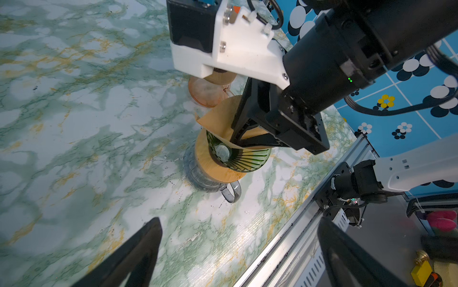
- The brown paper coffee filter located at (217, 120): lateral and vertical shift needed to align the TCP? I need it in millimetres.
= left: 25, then up: 10
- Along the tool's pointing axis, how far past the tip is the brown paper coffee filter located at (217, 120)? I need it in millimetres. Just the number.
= 127
